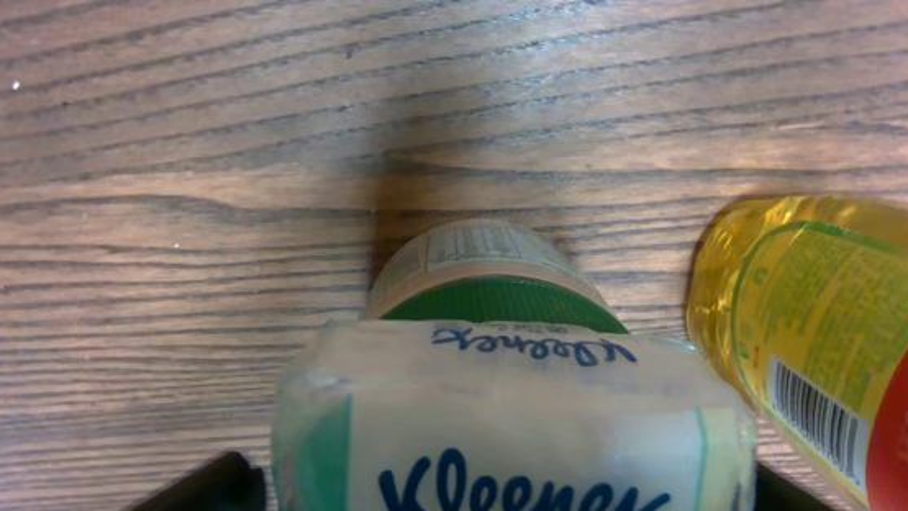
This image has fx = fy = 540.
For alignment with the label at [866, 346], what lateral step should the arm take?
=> Close to 7.5 cm to the right.
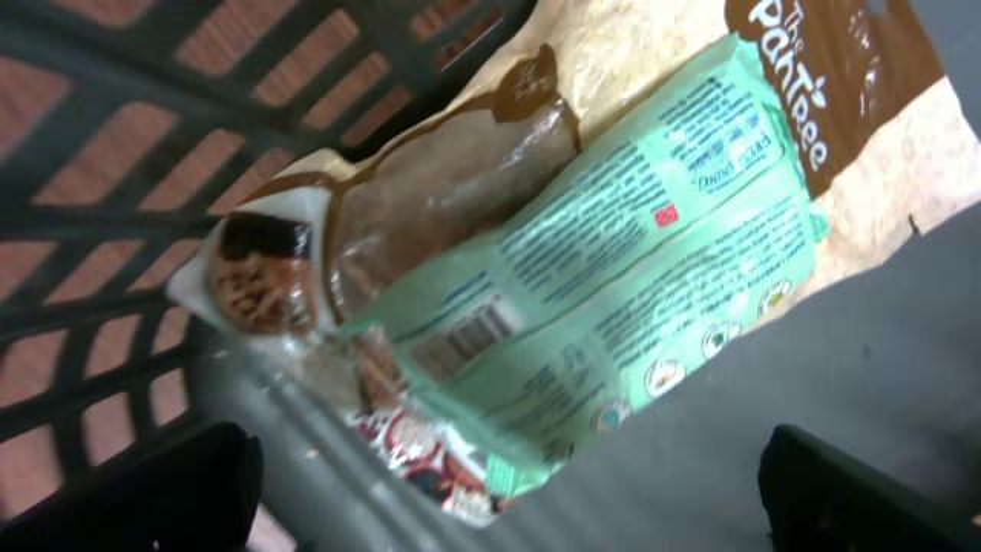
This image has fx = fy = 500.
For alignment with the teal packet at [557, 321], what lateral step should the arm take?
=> Close to 1.7 cm to the right.
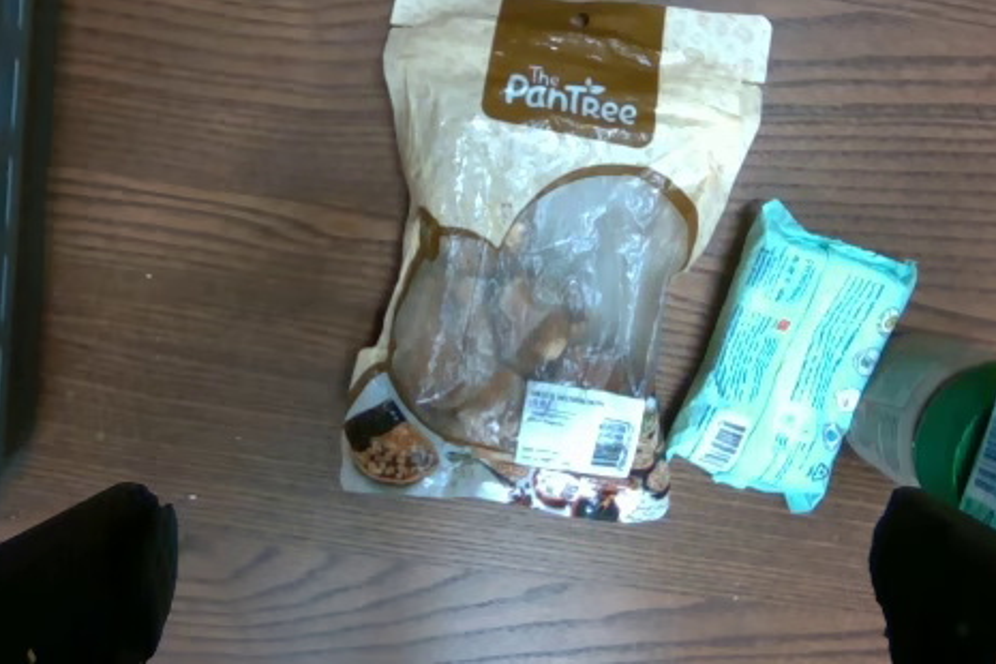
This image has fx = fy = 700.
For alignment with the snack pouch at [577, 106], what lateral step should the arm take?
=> Close to 3.0 cm to the right.
